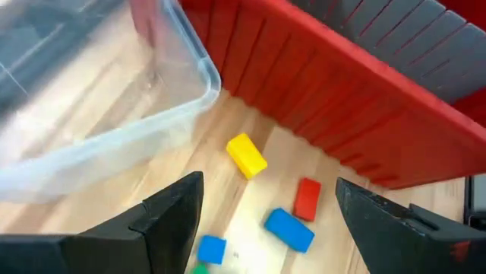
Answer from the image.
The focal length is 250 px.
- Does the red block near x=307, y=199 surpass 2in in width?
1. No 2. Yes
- 1
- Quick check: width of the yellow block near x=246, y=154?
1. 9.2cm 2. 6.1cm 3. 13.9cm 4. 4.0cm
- 4
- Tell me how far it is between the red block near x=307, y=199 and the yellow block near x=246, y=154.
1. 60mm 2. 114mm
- 2
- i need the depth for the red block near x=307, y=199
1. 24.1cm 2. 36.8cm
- 2
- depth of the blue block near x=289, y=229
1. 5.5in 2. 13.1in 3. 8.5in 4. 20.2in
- 2
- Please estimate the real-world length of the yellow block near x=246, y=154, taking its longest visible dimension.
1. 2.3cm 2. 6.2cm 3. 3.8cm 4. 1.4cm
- 2
